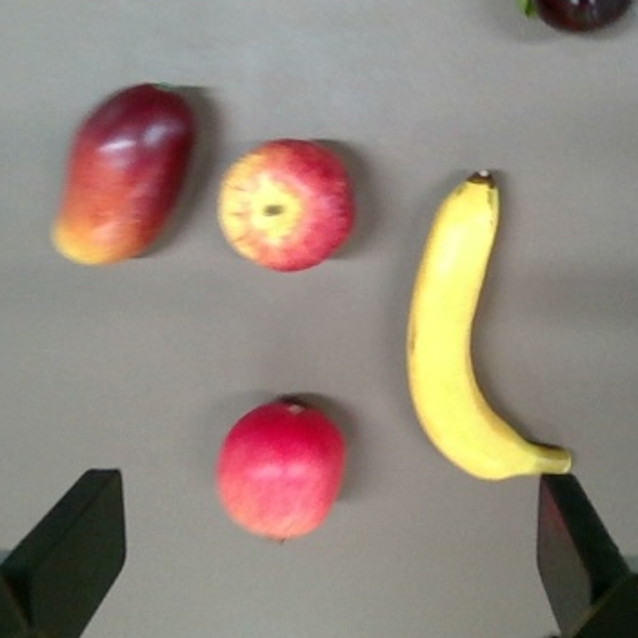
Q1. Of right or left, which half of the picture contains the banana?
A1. Right

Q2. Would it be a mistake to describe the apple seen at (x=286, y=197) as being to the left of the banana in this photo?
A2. No

